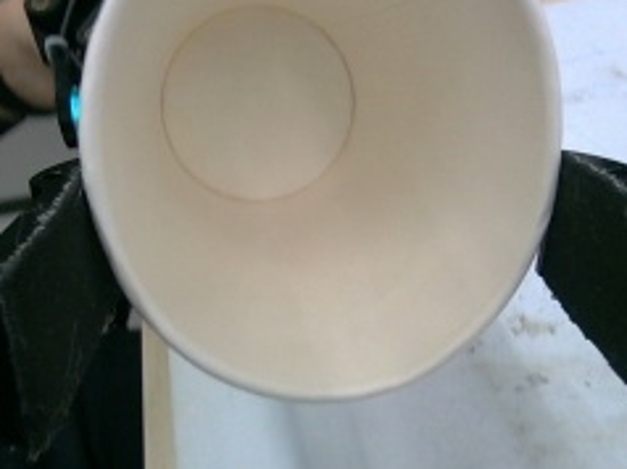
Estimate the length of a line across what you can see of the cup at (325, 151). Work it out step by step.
Actual size ≈ 7.7 cm
Opposite edges: (82, 151), (557, 151)
Size in the image = 557 − 82 = 475 px
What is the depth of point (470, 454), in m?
0.231
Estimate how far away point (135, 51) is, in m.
0.094
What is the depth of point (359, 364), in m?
0.103
